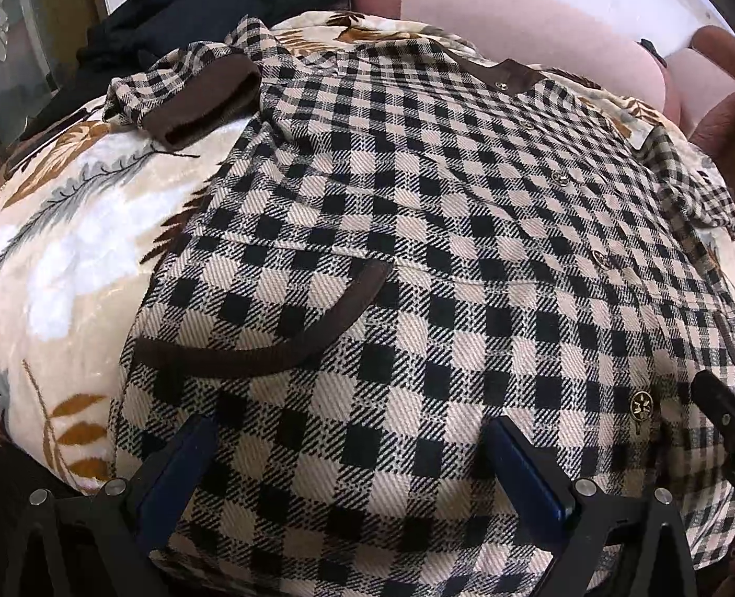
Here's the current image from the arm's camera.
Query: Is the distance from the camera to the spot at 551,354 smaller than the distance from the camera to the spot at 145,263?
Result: Yep
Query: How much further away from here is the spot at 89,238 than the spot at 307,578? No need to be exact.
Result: ~59 millimetres
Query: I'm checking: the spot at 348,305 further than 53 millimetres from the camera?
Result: Yep
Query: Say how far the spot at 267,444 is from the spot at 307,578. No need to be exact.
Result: ~56 millimetres
